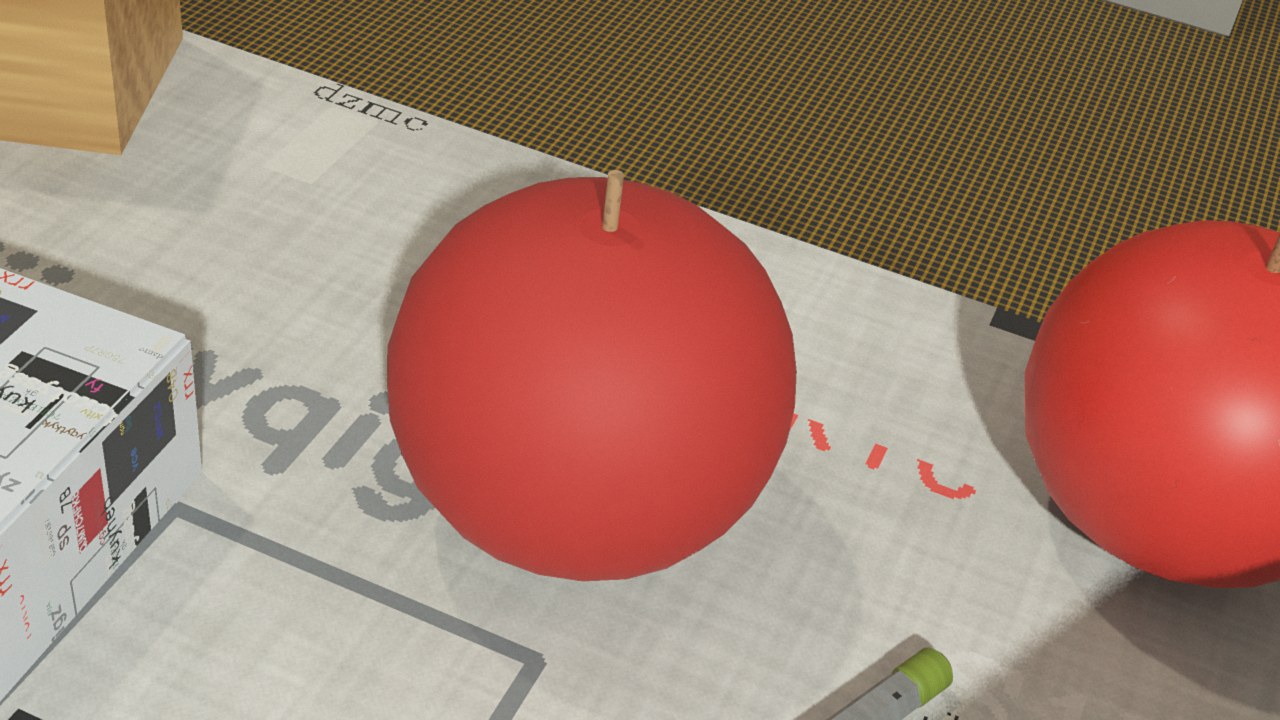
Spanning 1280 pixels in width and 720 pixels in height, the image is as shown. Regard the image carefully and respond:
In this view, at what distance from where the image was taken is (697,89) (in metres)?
1.71

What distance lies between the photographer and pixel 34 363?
27.9 cm

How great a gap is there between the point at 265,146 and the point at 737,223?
110mm

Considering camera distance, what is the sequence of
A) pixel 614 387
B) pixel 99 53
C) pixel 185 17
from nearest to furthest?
1. pixel 614 387
2. pixel 99 53
3. pixel 185 17

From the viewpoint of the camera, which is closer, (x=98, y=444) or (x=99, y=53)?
(x=98, y=444)

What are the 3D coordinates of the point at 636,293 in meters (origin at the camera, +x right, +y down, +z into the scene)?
(-0.001, -0.010, 0.262)

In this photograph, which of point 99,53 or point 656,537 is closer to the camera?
point 656,537

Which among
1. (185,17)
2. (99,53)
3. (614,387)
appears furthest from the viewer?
(185,17)

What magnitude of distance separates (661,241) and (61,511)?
104mm

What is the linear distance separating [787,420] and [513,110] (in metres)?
1.40

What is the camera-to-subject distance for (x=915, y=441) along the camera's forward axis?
1.105ft

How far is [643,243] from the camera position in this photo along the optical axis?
269 mm

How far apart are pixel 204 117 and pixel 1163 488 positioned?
234mm

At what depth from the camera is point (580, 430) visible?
0.846ft

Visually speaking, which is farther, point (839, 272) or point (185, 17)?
point (185, 17)

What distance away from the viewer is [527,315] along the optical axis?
0.26 metres

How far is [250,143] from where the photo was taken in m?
0.39

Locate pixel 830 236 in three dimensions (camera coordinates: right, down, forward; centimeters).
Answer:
(17.4, -11.3, 154.6)

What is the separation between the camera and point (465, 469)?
0.27 m

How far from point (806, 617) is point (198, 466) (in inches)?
4.45

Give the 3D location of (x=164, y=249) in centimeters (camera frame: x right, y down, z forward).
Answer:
(-10.0, -2.3, 35.7)

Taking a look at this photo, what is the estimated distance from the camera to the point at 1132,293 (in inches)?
11.37

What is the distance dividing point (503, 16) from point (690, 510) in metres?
1.57
